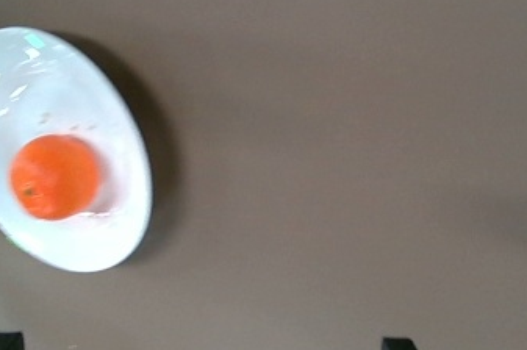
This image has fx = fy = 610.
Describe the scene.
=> A white plate holding a round orange fruit sits at the left on a plain brownish-grey surface. The rest of the surface is mostly empty, and two small dark tips show at the bottom edge.
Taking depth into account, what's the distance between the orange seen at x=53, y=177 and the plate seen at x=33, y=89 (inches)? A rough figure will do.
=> About 4 inches.
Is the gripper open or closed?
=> The gripper looks open, with its dark tips far apart at the bottom corners of the view.
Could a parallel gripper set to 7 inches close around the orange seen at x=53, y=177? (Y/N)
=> Y.
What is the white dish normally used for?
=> It is normally used for holding or serving food.
